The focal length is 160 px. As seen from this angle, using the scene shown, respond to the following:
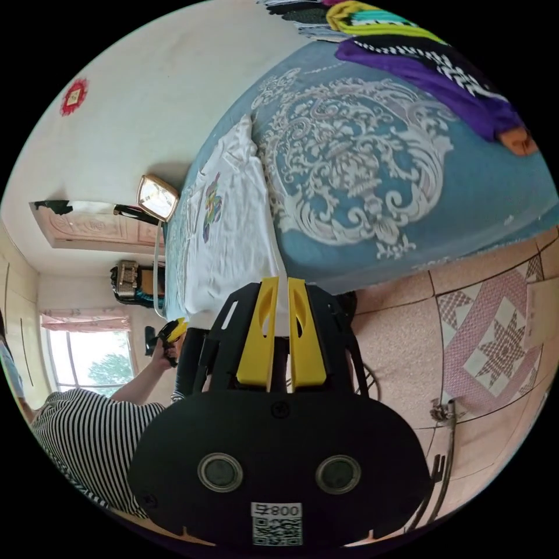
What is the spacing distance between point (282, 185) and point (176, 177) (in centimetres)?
137.9

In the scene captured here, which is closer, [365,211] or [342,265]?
[365,211]

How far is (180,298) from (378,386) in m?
1.213

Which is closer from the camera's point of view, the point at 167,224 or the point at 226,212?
the point at 226,212

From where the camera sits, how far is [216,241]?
486 mm

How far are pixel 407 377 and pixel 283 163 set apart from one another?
0.970m

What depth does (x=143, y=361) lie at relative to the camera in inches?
97.91

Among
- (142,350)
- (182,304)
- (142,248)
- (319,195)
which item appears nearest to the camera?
(319,195)

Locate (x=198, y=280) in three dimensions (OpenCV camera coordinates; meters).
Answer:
(-0.318, -0.009, 0.579)

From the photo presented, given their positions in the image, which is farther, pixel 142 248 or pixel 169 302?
pixel 142 248

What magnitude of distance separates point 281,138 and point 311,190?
0.726 feet

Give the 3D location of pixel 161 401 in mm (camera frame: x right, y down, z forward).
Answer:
(-2658, 2619, 2424)

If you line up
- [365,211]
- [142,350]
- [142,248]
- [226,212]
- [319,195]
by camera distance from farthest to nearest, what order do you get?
[142,350]
[142,248]
[226,212]
[319,195]
[365,211]

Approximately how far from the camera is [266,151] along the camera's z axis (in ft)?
1.145

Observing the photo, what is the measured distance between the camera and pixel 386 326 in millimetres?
680

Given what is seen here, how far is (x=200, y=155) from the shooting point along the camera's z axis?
2.744ft

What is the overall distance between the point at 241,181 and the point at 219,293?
1.079 ft

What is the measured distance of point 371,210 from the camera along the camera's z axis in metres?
0.184

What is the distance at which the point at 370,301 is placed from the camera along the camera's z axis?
2.476 feet

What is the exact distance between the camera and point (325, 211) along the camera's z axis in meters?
0.227

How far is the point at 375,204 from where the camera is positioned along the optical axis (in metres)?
0.178

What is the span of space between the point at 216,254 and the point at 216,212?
0.160 m

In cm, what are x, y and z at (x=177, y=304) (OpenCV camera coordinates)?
(-66.9, 13.5, 91.6)
